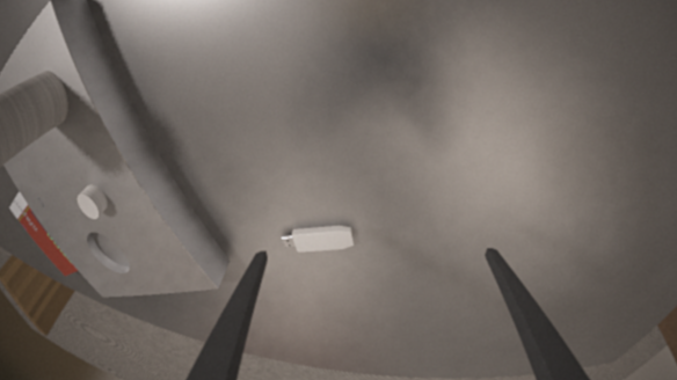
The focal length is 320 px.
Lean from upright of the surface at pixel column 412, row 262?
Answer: 90°
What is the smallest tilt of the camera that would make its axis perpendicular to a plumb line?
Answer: 56°
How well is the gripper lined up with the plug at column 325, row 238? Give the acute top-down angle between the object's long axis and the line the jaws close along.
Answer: 9°
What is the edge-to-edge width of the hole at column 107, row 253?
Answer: 4 cm
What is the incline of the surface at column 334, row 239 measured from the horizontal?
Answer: 0°
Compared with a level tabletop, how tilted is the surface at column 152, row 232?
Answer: 0°
